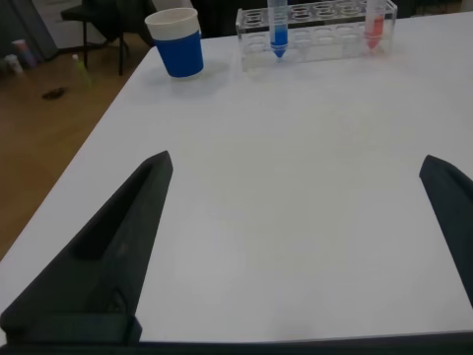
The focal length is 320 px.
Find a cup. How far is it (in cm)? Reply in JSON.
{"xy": [171, 24], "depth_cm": 43.6}
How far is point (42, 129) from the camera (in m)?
1.853
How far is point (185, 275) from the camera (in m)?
0.252
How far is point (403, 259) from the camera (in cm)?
24.5
